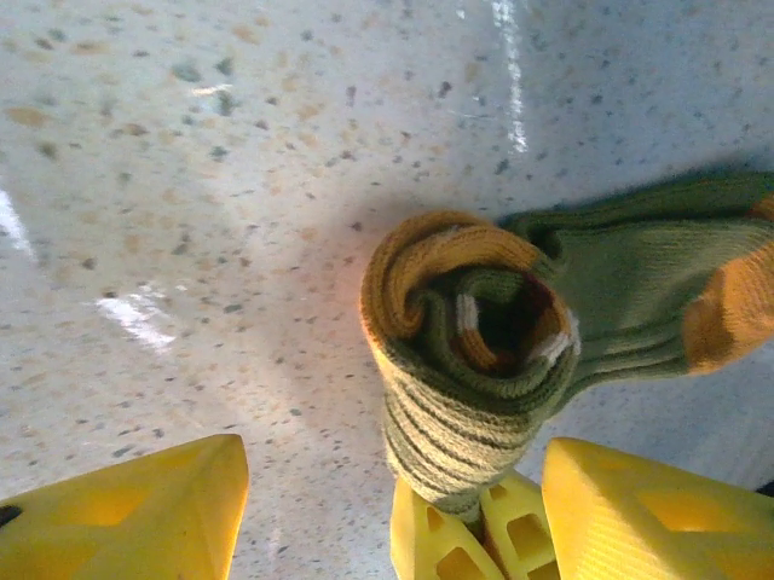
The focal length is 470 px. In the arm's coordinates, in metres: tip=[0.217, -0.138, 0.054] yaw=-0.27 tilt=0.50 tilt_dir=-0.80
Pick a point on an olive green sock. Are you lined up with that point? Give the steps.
Olive green sock: at (484, 363)
Where the gripper would land: (321, 316)
Gap right in the image: about 0.027 m
Gap up in the image: about 0.007 m, after correcting for the viewing angle (in raw pixels, the point is below the landing spot)
Image right, in the arm's axes = (cos(yaw), sin(yaw)) = (cos(-0.27), sin(-0.27)) = (0.964, -0.267)
Image up, in the arm's axes = (-sin(yaw), cos(yaw)) = (0.267, 0.964)
Move = gap right * image right + gap up * image up = 0.027 * (0.964, -0.267) + 0.007 * (0.267, 0.964) = (0.028, 0.000) m
Target = tip + move = (0.217, -0.138) + (0.028, 0.000) = (0.245, -0.138) m
Length of the move = sqrt(0.028^2 + 0.000^2) = 0.028 m
Lined up (within 0.02 m)? 0.028 >= 0.02, so no
